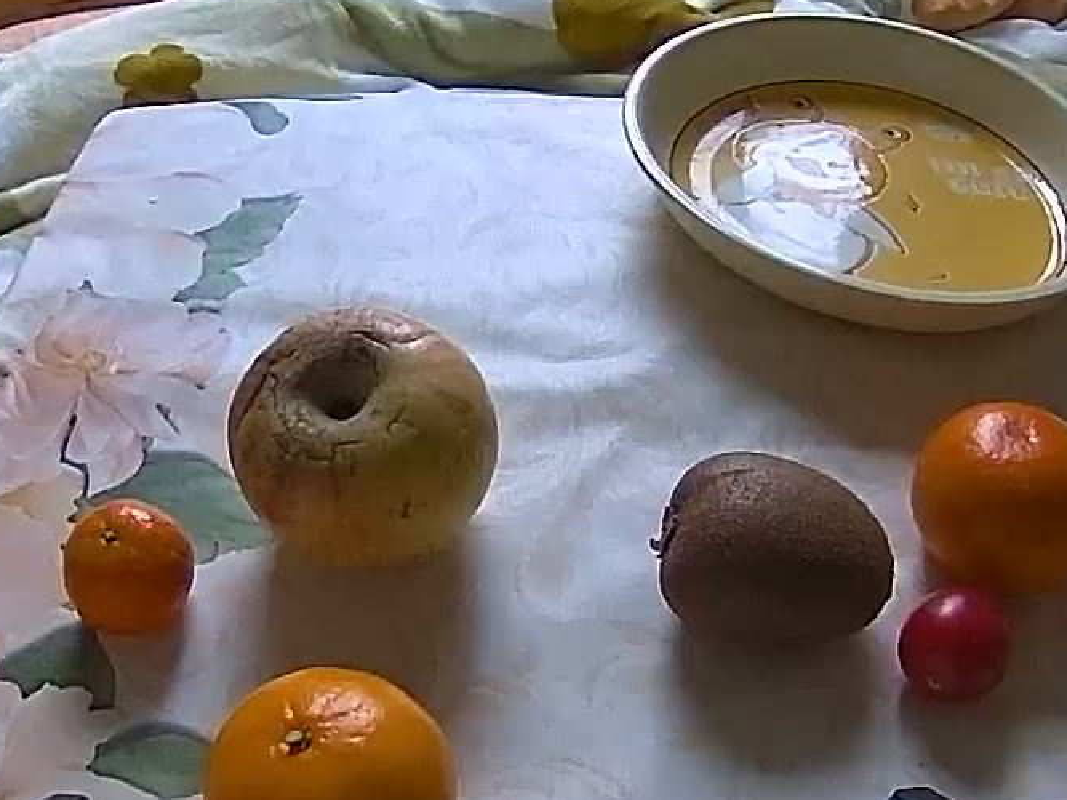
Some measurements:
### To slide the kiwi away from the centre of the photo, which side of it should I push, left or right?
left

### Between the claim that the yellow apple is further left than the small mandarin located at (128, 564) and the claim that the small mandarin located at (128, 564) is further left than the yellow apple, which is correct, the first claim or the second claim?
the second claim

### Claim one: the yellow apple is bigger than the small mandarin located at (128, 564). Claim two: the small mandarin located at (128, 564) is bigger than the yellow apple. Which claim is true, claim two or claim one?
claim one

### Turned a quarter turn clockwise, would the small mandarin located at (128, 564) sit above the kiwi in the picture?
yes

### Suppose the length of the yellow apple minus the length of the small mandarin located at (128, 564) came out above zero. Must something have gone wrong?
no

